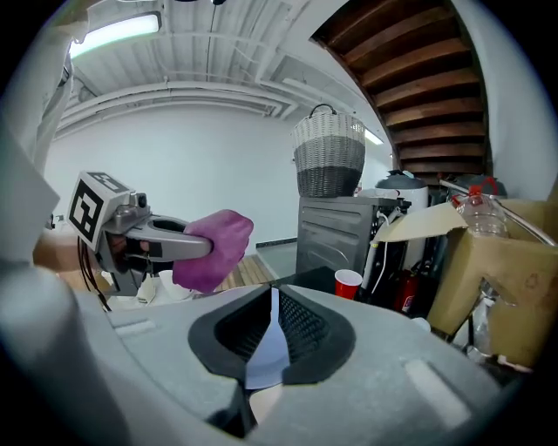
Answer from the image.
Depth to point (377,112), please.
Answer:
About 1.06m
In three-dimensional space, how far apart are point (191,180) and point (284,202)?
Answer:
About 1.50m
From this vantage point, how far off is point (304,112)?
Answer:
About 2.17m
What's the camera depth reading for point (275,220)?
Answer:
About 2.26m
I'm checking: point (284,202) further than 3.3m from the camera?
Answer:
No
